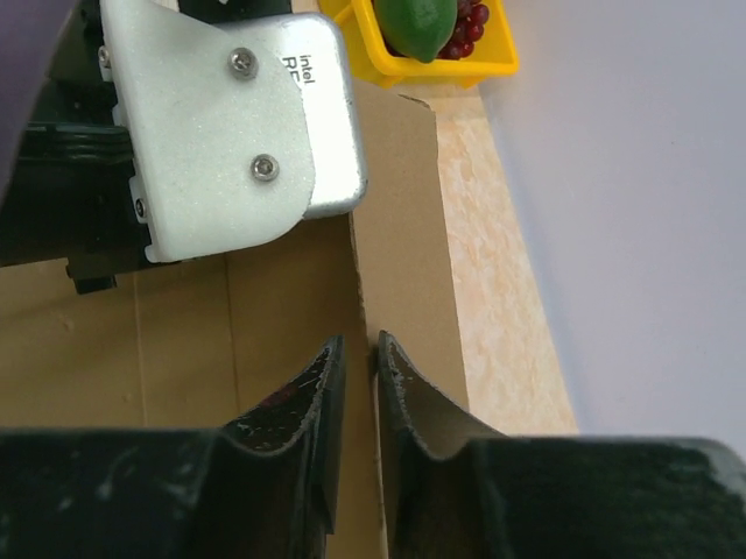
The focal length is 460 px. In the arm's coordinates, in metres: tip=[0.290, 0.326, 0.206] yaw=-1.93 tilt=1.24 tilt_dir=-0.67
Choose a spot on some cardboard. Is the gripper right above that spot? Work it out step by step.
Cardboard: pixel (184, 346)
Where the gripper would land: (177, 368)
Error right in the image ≈ 0.001 m
Error up in the image ≈ 0.013 m
Image right, in the arm's axes = (cos(yaw), sin(yaw)) = (cos(-1.93), sin(-1.93)) = (-0.352, -0.936)
Image up, in the arm's axes = (-sin(yaw), cos(yaw)) = (0.936, -0.352)
Move = error right * image right + error up * image up = 0.001 * (-0.352, -0.936) + 0.013 * (0.936, -0.352) = (0.012, -0.006) m
Target = tip + move = (0.290, 0.326) + (0.012, -0.006) = (0.302, 0.320) m
Distance to move = sqrt(0.012^2 + (-0.006)^2) = 0.013 m
Lined up (within 0.02 m)? 0.013 < 0.02, so yes
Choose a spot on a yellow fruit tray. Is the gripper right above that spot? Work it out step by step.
Yellow fruit tray: pixel (374, 64)
Where the gripper would land: (177, 368)
Error right in the image ≈ 0.121 m
Error up in the image ≈ 0.255 m
Image right, in the arm's axes = (cos(yaw), sin(yaw)) = (cos(-1.93), sin(-1.93)) = (-0.352, -0.936)
Image up, in the arm's axes = (-sin(yaw), cos(yaw)) = (0.936, -0.352)
Move = error right * image right + error up * image up = 0.121 * (-0.352, -0.936) + 0.255 * (0.936, -0.352) = (0.196, -0.203) m
Target = tip + move = (0.290, 0.326) + (0.196, -0.203) = (0.486, 0.123) m
Distance to move = sqrt(0.196^2 + (-0.203)^2) = 0.282 m
Lined up (within 0.02 m)? 0.282 >= 0.02, so no
